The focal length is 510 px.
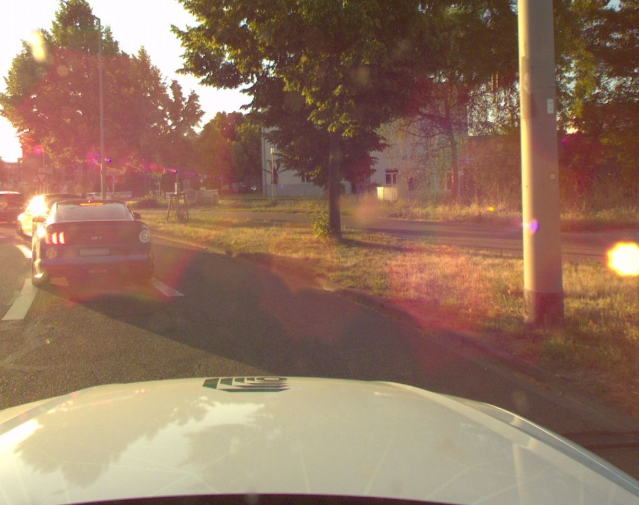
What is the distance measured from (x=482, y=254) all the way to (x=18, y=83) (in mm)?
22934

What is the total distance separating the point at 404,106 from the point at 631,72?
15.3 metres

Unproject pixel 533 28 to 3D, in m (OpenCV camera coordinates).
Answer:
(2.03, -2.16, 5.12)

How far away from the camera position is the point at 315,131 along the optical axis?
24.2m

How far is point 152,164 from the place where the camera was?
3718cm

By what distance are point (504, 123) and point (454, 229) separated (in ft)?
51.4

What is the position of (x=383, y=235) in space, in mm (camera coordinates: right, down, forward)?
(1520, -475, 13710)

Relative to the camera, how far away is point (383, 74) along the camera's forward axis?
32.9ft

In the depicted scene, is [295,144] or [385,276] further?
[295,144]

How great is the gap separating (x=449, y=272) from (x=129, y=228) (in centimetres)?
477

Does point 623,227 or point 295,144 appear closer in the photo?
point 623,227

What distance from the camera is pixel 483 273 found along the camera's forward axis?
25.8 ft

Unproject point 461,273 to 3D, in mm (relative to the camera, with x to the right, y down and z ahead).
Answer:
(1959, 254, 7897)

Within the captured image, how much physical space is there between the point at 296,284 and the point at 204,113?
1409cm

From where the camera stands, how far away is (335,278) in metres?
7.86

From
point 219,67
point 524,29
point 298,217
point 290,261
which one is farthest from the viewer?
point 298,217

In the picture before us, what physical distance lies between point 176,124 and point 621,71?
17370mm

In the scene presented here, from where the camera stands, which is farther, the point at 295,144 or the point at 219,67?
the point at 295,144

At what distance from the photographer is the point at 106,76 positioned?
23.7 meters

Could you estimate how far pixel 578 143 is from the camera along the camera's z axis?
2674 cm

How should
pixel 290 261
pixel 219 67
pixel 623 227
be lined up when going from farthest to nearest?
pixel 623 227, pixel 219 67, pixel 290 261

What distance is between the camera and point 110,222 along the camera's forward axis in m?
7.29

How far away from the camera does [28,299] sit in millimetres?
6357
